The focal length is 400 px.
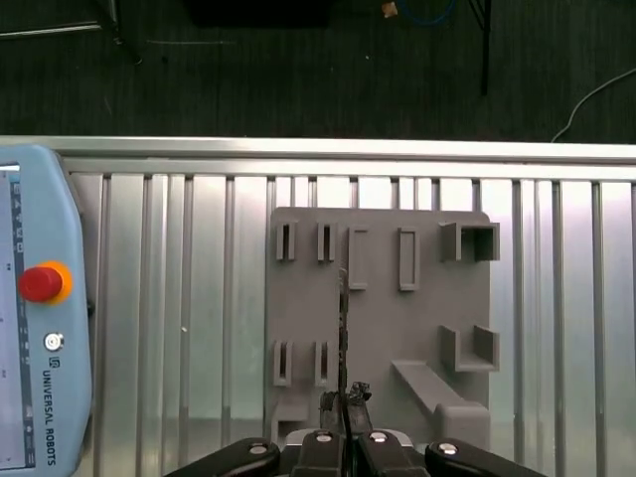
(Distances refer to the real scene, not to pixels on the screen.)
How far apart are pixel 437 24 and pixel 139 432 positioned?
131.3 centimetres

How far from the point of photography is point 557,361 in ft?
1.227

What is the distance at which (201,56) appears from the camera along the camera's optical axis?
1188 millimetres

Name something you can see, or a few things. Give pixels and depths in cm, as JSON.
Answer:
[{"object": "grey fixture tray", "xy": [383, 322], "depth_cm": 36.6}]

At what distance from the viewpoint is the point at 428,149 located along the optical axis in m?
0.378

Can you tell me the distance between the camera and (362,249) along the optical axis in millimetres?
359

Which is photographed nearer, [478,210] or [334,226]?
[334,226]

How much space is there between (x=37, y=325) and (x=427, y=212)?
35.8 cm

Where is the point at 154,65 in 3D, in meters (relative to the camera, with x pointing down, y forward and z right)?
(-0.546, 1.191, -0.494)

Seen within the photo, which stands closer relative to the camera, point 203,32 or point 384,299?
point 384,299

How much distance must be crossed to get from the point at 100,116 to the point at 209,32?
0.420m

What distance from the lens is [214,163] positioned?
375 millimetres

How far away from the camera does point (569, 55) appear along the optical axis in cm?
121.5

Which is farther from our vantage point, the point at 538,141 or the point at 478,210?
the point at 538,141

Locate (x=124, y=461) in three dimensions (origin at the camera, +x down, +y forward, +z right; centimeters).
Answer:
(20.4, 36.5, -18.0)

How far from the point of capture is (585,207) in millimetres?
380

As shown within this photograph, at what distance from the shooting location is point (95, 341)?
0.367 metres

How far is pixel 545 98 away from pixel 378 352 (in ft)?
3.906
